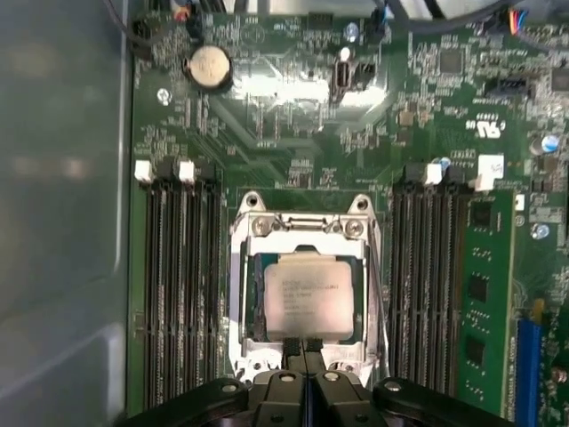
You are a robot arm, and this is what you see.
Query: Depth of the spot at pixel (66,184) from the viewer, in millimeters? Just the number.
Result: 132
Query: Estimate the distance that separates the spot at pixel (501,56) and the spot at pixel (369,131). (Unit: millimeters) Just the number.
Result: 79
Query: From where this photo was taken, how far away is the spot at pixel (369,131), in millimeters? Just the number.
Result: 180
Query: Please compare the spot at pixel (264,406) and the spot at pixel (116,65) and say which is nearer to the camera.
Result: spot at pixel (264,406)
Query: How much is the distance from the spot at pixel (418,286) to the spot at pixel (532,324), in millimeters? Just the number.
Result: 58
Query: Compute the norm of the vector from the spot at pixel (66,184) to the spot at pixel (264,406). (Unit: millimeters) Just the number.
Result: 106
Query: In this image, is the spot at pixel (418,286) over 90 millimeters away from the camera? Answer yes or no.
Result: yes
